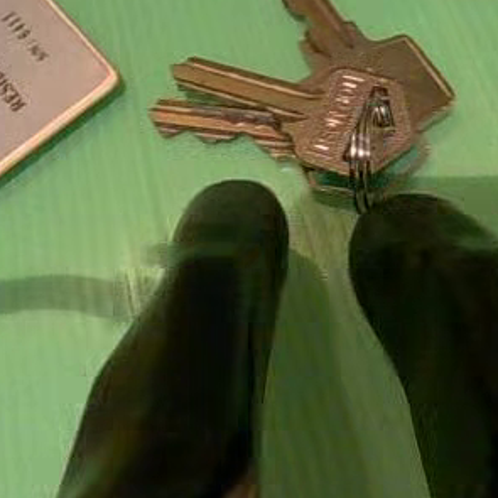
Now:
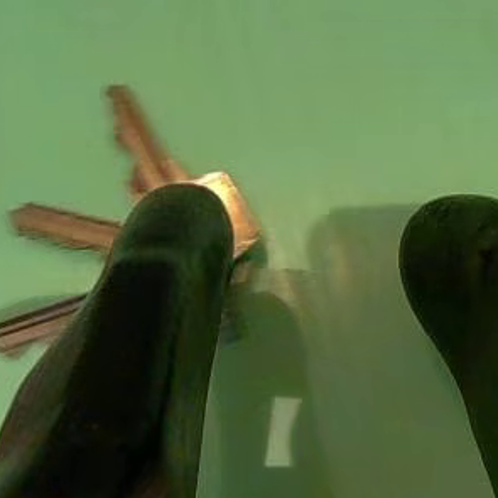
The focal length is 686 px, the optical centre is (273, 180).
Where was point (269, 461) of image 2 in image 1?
out of view
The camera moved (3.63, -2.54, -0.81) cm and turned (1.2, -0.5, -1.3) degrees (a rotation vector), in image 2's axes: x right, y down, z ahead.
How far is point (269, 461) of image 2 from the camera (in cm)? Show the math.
Match in image 1: out of view, so can't triangulate
Estimated depth ≈ 11.3 cm
